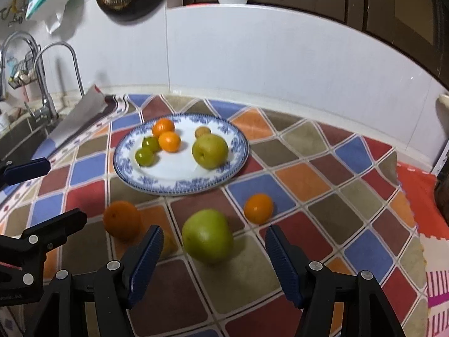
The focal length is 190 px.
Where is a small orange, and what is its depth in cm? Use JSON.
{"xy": [258, 207], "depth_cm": 19.6}
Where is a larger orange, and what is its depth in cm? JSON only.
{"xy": [122, 219], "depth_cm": 17.0}
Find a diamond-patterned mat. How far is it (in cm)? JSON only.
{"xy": [301, 179], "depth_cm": 26.4}
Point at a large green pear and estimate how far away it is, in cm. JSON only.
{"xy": [208, 236], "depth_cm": 15.0}
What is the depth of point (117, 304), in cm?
5.1
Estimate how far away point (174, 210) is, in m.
0.22
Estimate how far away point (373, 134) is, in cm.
29.5
